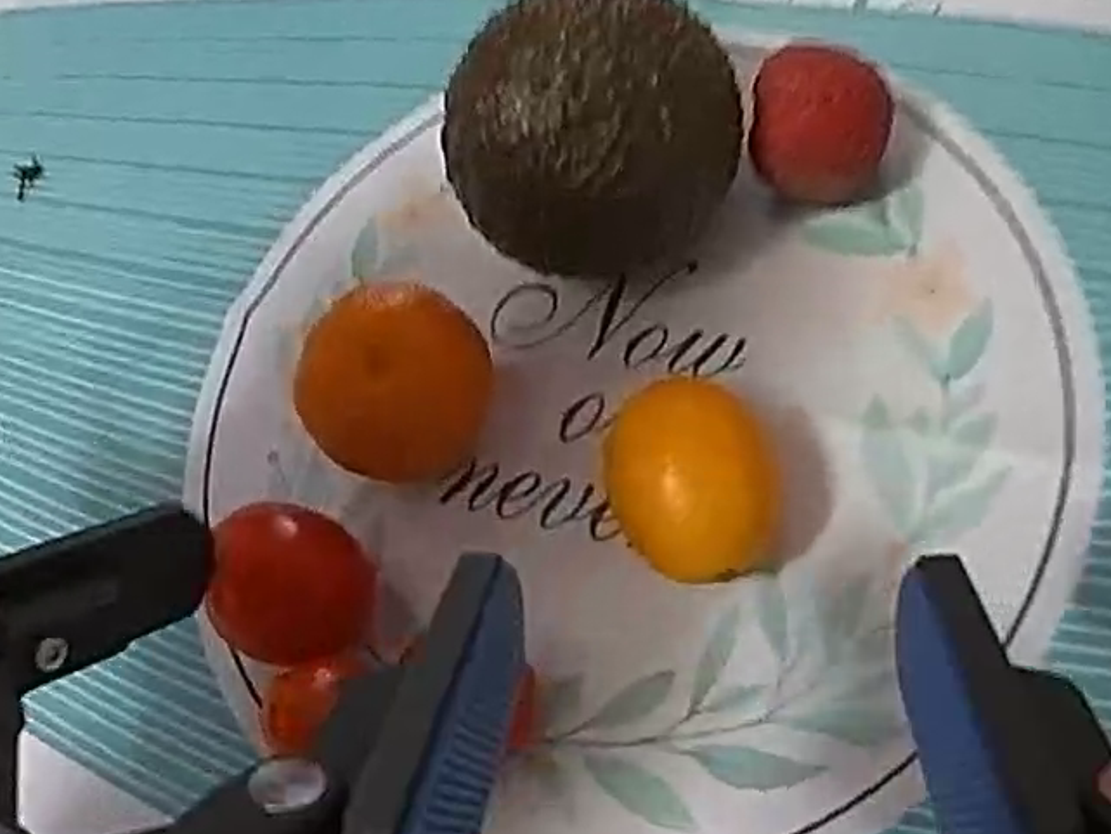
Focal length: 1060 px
Which image direction, left or right, takes a centred tool toward the red lychee?
Right

Suppose I mirror this picture across its vertical axis. Would the red lychee then appear on the left or right?
Left

